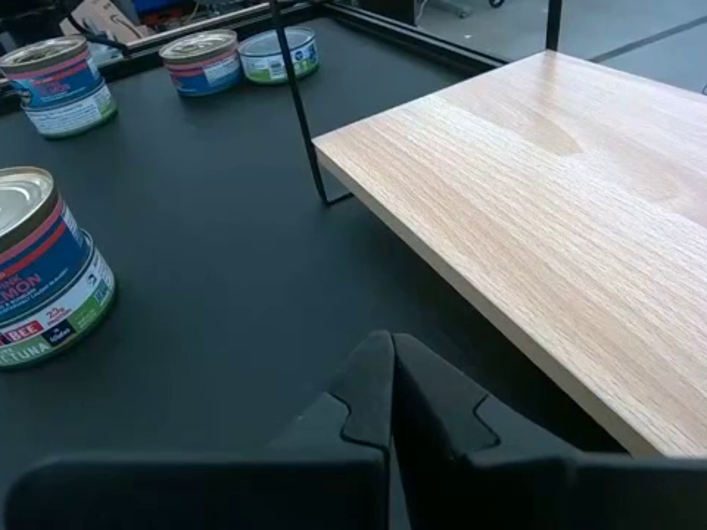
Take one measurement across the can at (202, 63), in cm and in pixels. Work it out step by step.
True size: about 7.4 cm
Opposite edges: (170, 72), (237, 55)
Apparent size = sqrt((237 - 170)^2 + (72 - 55)^2) = 69 px
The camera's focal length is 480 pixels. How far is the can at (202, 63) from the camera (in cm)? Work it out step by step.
Depth = focal length * true size / apparent size = 480 * 7.4 / 69 = 51.5 cm
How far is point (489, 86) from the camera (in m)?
0.321
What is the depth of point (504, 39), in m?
2.896
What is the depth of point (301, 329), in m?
0.245
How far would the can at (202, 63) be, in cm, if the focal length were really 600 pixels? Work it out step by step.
Depth = focal length * true size / apparent size = 600 * 7.4 / 69 = 64.3 cm
